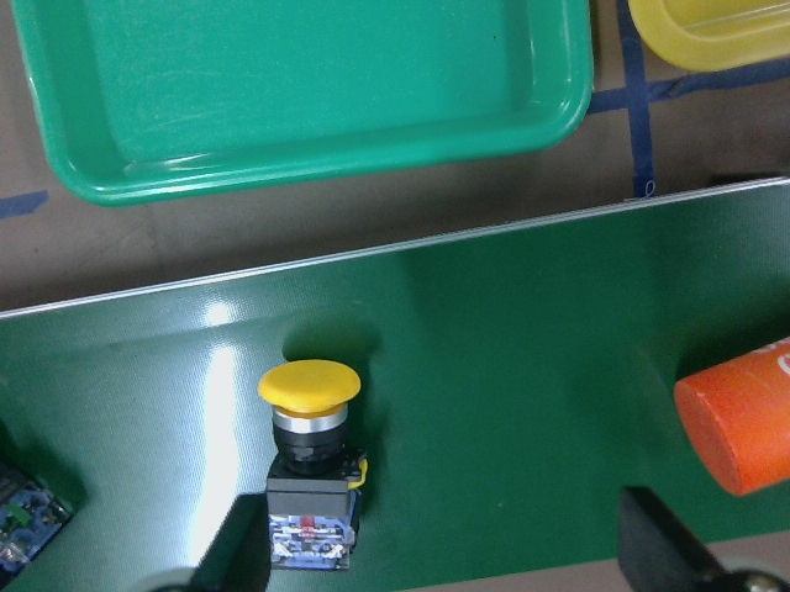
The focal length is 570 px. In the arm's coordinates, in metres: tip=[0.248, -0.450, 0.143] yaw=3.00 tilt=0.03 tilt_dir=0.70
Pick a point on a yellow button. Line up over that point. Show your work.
Yellow button: at (305, 385)
Going straight down, the gripper lands at: (429, 408)
Gap right in the picture ≈ -0.048 m
Gap up in the picture ≈ 0.016 m
Picture right, in the arm's axes = (cos(yaw), sin(yaw)) = (cos(3.00), sin(3.00)) = (-0.990, 0.141)
Picture up, in the arm's axes = (-sin(yaw), cos(yaw)) = (-0.141, -0.990)
Move = gap right × picture right + gap up × picture up = -0.048 × (-0.990, 0.141) + 0.016 × (-0.141, -0.990) = (0.045, -0.023) m
New position = tip + move = (0.248, -0.450) + (0.045, -0.023) = (0.293, -0.473) m
Length of the move = √(0.045² + (-0.023)²) = 0.051 m
Lined up already (within 0.02 m)? 0.051 ≥ 0.02, so no
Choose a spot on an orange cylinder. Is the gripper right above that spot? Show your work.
Orange cylinder: at (733, 406)
Going straight down, the gripper lands at: (429, 408)
Gap right in the picture ≈ 0.105 m
Gap up in the picture ≈ 0.012 m
Picture right, in the arm's axes = (cos(yaw), sin(yaw)) = (cos(3.00), sin(3.00)) = (-0.990, 0.141)
Picture up, in the arm's axes = (-sin(yaw), cos(yaw)) = (-0.141, -0.990)
Move = gap right × picture right + gap up × picture up = 0.105 × (-0.990, 0.141) + 0.012 × (-0.141, -0.990) = (-0.106, 0.003) m
New position = tip + move = (0.248, -0.450) + (-0.106, 0.003) = (0.142, -0.447) m
Length of the move = √((-0.106)² + 0.003²) = 0.106 m
Lined up (within 0.02 m)? 0.106 ≥ 0.02, so no
